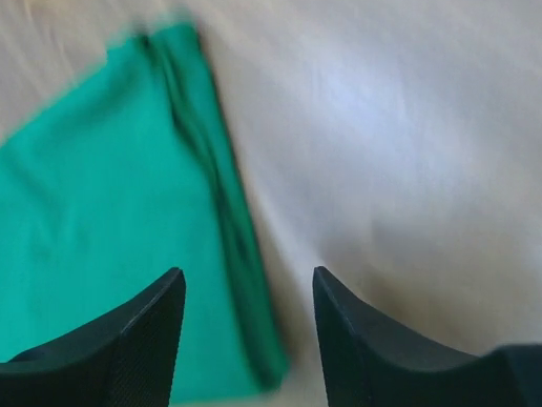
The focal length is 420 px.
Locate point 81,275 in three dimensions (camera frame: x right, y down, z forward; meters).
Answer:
(-0.120, 0.045, 0.258)

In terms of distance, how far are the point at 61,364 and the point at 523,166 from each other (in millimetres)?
156

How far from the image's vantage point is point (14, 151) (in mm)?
274

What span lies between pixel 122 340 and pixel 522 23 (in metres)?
0.166

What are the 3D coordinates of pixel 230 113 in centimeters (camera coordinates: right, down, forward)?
(-2.1, -4.6, 21.3)

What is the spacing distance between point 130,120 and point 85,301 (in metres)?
0.117

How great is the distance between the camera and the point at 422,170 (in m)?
0.167

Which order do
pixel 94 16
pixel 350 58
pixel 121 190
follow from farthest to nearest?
pixel 94 16 → pixel 121 190 → pixel 350 58

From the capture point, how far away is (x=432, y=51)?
0.166 metres

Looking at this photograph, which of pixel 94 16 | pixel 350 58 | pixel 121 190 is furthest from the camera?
pixel 94 16

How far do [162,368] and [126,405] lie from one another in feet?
0.094

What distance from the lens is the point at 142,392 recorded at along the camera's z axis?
0.096m

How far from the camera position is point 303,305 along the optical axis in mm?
193

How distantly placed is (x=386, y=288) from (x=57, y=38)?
269 mm

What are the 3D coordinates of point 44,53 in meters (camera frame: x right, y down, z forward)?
(-0.160, -0.106, 0.293)

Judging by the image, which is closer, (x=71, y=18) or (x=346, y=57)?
(x=346, y=57)

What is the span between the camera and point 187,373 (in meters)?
0.212

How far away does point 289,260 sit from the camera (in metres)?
0.197

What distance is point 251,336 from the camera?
0.199 meters

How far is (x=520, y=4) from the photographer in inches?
5.97

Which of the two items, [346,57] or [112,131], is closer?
[346,57]

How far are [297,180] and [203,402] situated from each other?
0.123 meters

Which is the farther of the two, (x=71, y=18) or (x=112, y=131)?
(x=71, y=18)
